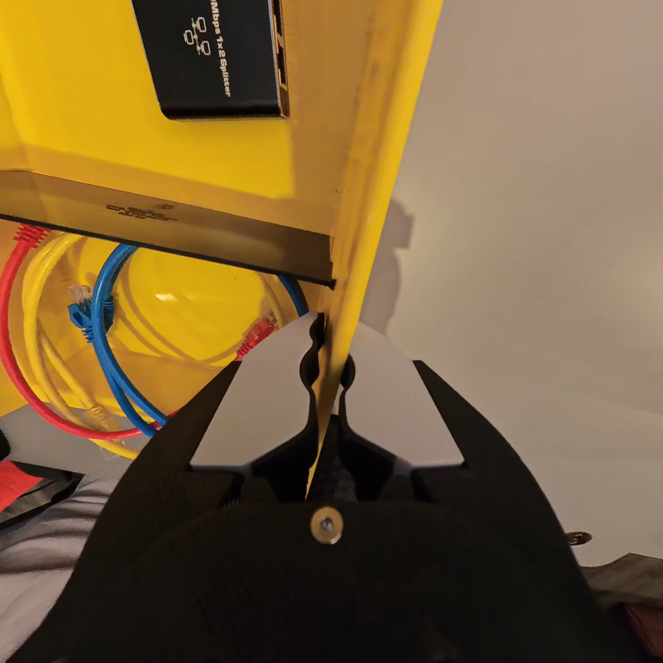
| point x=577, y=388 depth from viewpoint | 22.1 cm. |
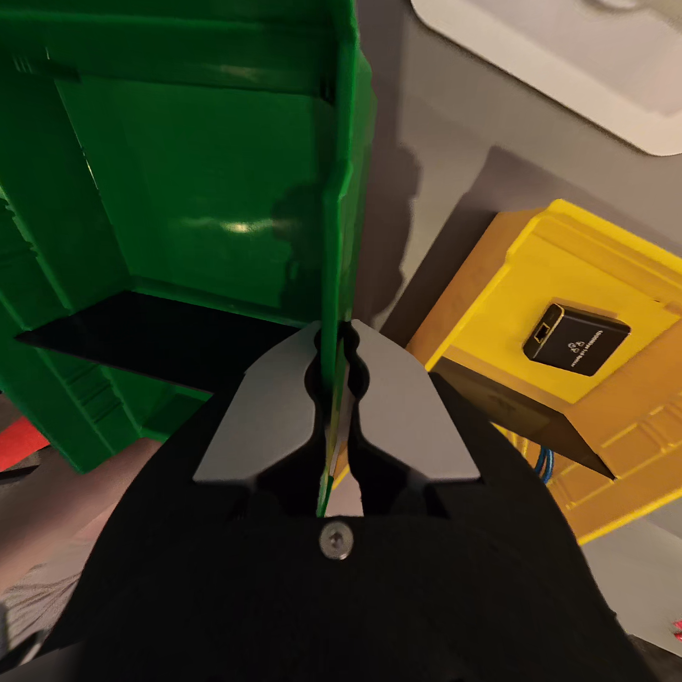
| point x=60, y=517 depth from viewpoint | 36.4 cm. |
